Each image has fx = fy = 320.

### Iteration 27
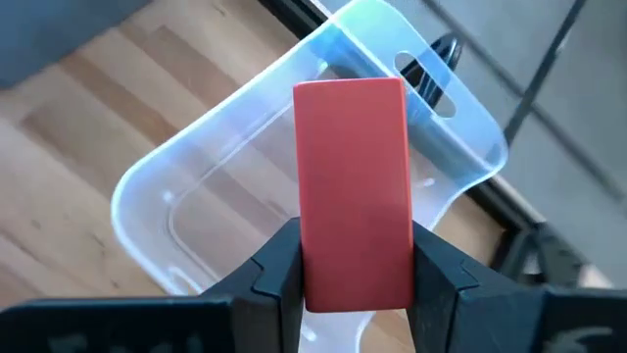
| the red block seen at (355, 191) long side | 61 mm |

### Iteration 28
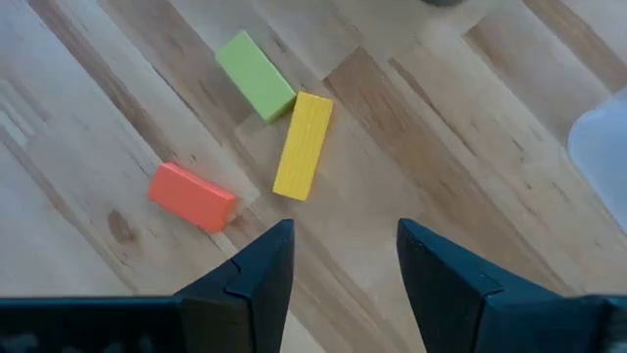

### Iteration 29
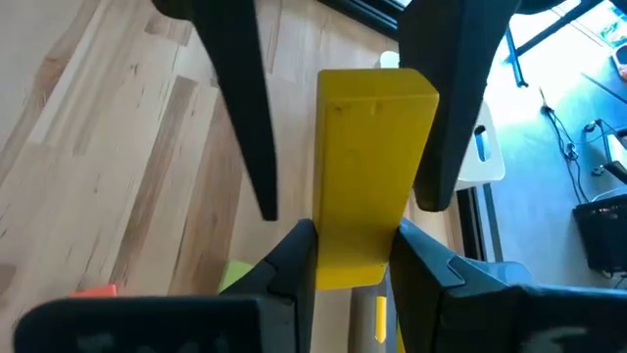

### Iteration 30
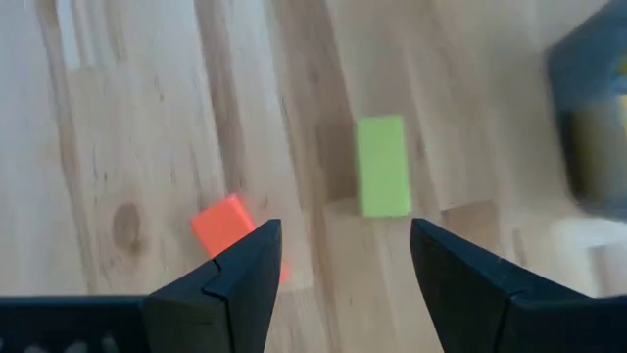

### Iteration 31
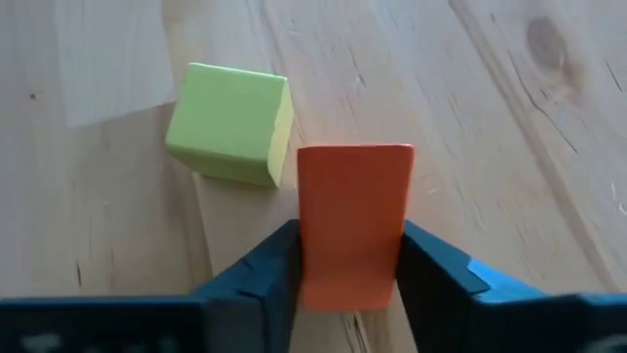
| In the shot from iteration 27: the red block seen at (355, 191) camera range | 84 mm |
